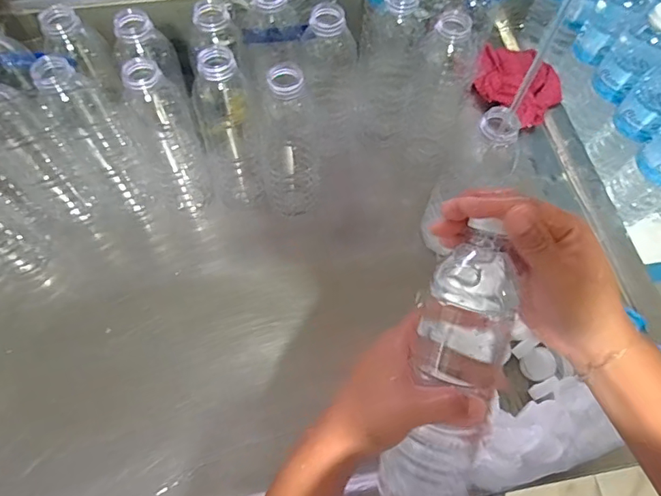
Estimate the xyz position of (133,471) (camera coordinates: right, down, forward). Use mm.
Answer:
(-193, 219, 465)

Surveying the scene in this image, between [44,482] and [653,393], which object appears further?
[44,482]

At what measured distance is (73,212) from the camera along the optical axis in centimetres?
54.7

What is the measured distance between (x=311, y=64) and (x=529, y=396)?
1.447 feet

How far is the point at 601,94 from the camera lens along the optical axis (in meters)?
0.587

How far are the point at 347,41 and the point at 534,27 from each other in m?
0.392

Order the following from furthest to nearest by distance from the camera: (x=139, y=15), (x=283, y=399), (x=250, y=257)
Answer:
(x=250, y=257) > (x=283, y=399) > (x=139, y=15)

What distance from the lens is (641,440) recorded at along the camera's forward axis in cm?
31.6

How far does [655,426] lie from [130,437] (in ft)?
1.517

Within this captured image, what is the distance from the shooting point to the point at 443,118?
58.0 cm

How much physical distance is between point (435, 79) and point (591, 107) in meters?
0.214

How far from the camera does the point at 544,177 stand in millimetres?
606

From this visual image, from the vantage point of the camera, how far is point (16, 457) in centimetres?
47.4

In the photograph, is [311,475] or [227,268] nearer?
[311,475]

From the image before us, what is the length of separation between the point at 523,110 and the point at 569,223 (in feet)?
1.245

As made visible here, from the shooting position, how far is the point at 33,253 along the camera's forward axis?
0.546 metres

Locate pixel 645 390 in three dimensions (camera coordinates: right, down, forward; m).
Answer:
(0.198, 0.090, 0.299)

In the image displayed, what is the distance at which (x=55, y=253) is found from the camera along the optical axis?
22.42 inches

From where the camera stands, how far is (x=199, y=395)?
51.1cm

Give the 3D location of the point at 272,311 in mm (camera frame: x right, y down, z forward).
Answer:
(-67, 74, 551)

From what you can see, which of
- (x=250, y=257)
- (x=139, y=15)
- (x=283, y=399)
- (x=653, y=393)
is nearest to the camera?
(x=653, y=393)

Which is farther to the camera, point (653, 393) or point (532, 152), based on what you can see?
point (532, 152)

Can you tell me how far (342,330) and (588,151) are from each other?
400 millimetres
